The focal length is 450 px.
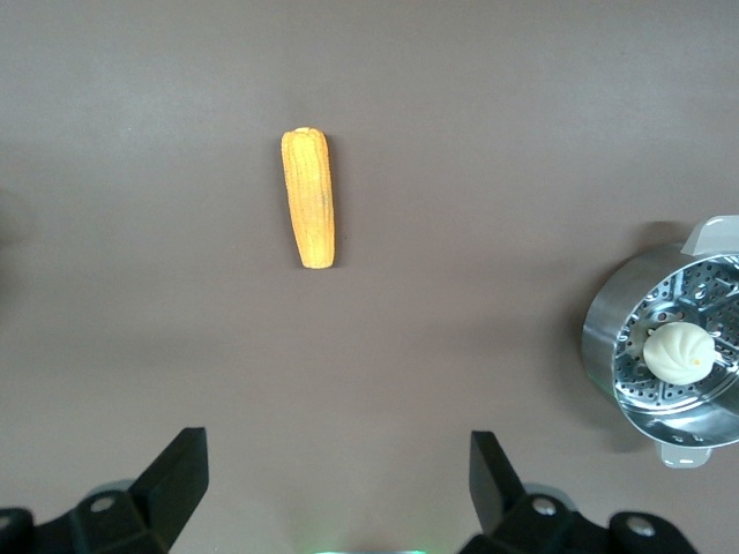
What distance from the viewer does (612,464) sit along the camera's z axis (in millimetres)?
624

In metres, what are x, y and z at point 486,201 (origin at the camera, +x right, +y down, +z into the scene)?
(0.135, -0.092, 0.529)

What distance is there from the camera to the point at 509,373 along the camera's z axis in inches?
23.05

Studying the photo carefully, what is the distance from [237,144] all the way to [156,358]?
0.291 m

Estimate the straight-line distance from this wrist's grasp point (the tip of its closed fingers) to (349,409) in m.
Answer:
0.447

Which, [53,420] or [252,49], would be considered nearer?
[252,49]

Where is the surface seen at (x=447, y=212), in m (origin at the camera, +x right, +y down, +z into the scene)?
(0.089, -0.078, 0.532)

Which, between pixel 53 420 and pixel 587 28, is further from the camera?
pixel 53 420

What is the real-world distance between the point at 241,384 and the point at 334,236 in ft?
0.779

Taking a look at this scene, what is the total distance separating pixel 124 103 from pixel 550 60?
1.567 ft

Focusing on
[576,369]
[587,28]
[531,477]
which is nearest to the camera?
[587,28]

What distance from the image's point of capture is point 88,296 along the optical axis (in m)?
0.550

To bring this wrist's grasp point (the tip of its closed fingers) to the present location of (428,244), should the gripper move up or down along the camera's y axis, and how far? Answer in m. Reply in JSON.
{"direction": "up", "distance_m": 0.102}

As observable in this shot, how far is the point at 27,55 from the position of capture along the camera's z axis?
483 mm

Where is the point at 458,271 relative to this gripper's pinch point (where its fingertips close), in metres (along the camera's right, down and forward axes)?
(0.117, -0.068, 0.386)

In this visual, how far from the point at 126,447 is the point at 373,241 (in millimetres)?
439

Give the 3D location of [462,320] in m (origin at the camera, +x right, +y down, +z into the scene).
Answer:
(0.114, 0.052, 0.566)

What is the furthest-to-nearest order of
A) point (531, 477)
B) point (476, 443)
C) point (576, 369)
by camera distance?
point (531, 477), point (576, 369), point (476, 443)

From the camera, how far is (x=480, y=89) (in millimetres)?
498

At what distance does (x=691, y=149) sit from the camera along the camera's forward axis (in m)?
0.518

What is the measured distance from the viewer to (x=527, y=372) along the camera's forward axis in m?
0.585

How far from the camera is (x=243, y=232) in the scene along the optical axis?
53.5cm

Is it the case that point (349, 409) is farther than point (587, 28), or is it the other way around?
point (349, 409)

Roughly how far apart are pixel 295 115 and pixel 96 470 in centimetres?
54.9

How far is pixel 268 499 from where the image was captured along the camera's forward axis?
62.9cm

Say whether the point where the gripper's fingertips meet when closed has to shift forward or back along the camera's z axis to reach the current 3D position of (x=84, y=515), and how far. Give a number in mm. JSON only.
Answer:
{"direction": "back", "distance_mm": 63}

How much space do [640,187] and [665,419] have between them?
309mm
